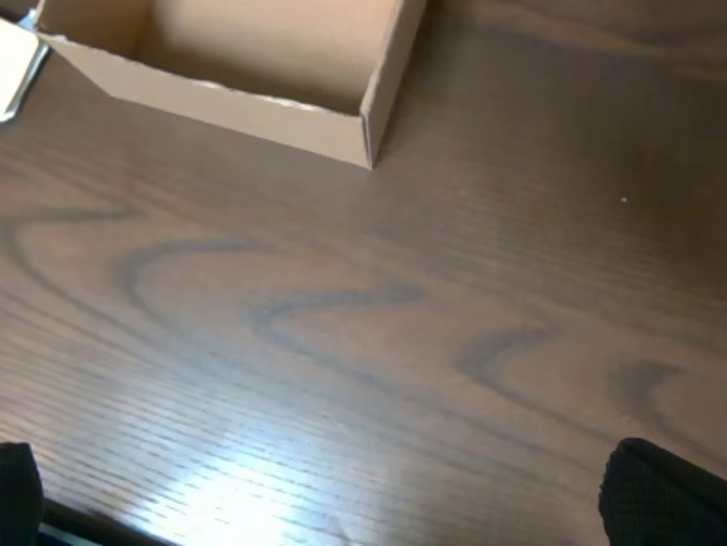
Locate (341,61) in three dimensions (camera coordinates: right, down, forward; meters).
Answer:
(-0.015, -0.142, 0.396)

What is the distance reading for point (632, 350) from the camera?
37.0cm

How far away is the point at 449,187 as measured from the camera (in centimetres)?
38.5

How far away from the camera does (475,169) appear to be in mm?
385

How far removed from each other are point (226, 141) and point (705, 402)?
338mm

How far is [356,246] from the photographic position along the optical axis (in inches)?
15.12

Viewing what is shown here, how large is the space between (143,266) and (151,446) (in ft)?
0.387

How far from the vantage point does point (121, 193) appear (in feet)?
1.297

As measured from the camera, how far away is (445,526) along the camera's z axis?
0.364 metres

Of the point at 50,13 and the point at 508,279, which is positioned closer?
the point at 50,13

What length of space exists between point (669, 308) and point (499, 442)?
13.0 centimetres

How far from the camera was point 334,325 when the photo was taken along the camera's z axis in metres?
0.380

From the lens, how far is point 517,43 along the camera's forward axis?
39.2cm

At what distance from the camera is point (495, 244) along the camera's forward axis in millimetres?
380

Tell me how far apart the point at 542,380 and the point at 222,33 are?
1.019ft

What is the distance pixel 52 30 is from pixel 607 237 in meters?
0.348

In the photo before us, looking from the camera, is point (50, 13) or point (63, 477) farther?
point (63, 477)

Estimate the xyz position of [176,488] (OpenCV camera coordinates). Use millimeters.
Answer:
(-120, 138, 374)

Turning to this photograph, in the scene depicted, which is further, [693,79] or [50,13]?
[693,79]

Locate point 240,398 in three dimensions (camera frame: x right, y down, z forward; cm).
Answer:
(-7.9, 8.1, 37.8)

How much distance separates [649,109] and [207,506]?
1.228ft
